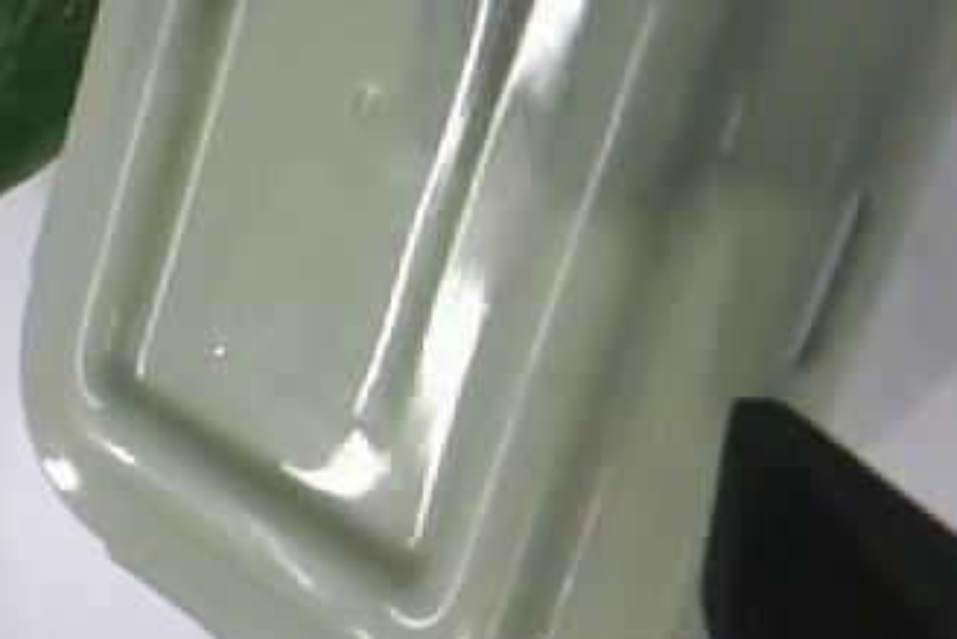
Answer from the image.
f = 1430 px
how far ahead along the gripper direction is the lunch box at pixel (x=485, y=138) Answer: 4.2 cm
Up or down in my own frame, to aim at the lunch box at pixel (x=485, y=138)? Answer: up
Left or right: where is the lunch box at pixel (x=485, y=138) relative to the jaws? Answer: right
